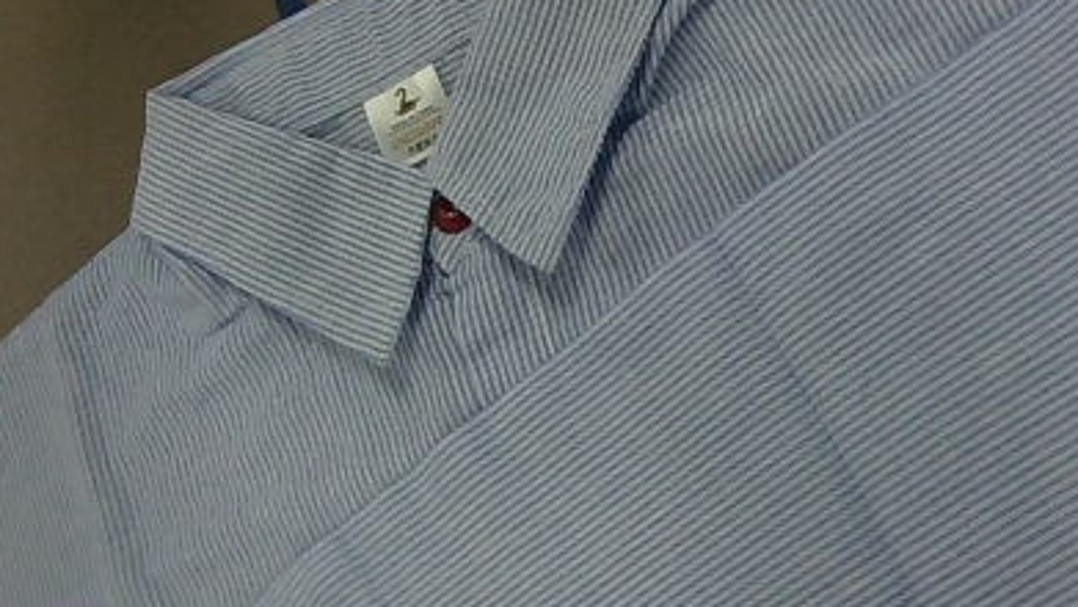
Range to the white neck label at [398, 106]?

14.7 in

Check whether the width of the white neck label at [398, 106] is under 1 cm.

no

